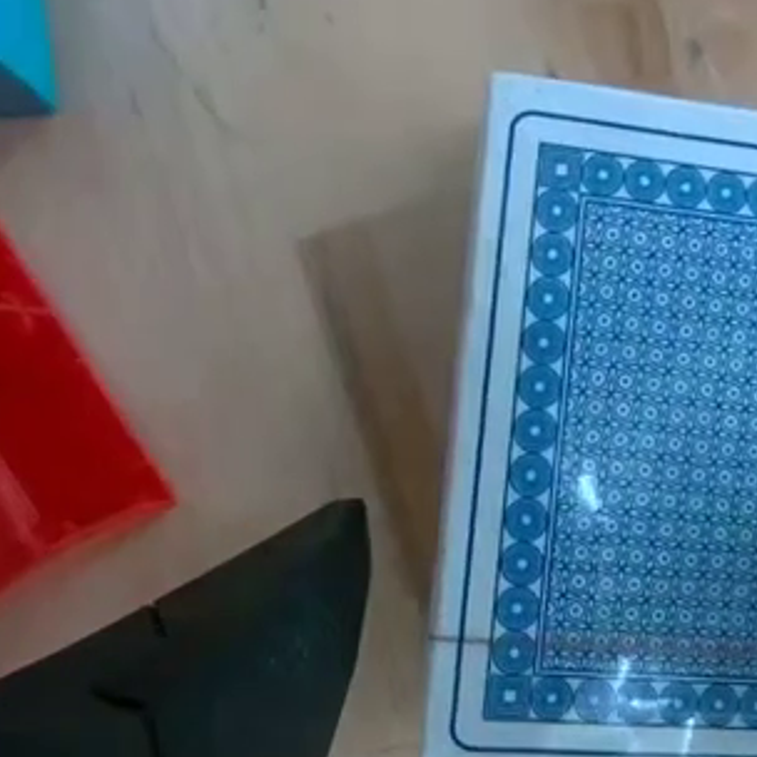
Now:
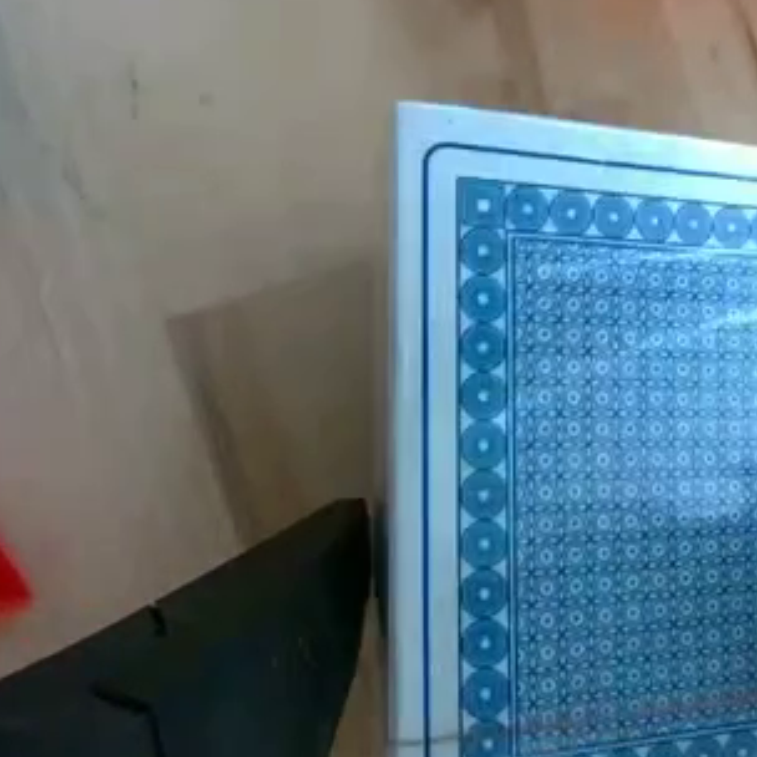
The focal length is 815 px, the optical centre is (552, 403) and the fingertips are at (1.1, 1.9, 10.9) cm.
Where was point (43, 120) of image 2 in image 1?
[175, 35]
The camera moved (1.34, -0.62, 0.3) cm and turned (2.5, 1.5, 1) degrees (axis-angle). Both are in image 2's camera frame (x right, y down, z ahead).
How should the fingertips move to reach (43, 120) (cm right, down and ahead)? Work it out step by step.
In image 1: (175, 35)
Lens distortion: small
Corrected for the turn = (175, 35) rotated by (-2.5, -1.5, -1) degrees = (150, 79)
Shift in x = 150 - 43 = 107 px
Pixels from centre = 150 - 552 = -402 px
Depth = (focal length * move right - pixels from centre * move ahead) / shift = (815 * 1.34 - (-402) * 0.3) / 107 = (1092.1 - (-120.6)) / 107 = 1212.7 / 107 = 11.3 cm
Right of the camera ~ -7.2 cm
Down from the camera ~ -4.0 cm
Offset = (right, down, depth) - fingertips = (-7.2, -4.0, 11.3) - (1.1, 1.9, 10.9) = (-8.3, -5.9, 0.4) cm
Would closing now pinch that exact spot? no
